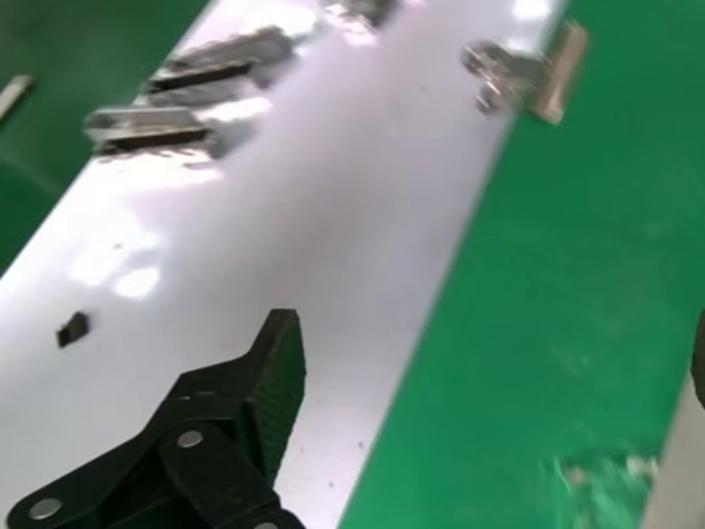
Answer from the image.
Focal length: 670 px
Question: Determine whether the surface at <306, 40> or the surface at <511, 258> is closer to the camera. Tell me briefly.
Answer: The surface at <511, 258>, by the look of it.

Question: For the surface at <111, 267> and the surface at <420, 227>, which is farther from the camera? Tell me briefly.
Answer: Looks like the surface at <111, 267>.

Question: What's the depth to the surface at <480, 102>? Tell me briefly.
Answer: About 51.2 centimetres from the camera.

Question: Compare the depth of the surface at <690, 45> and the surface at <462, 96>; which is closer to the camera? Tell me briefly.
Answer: The surface at <690, 45> sits closer.

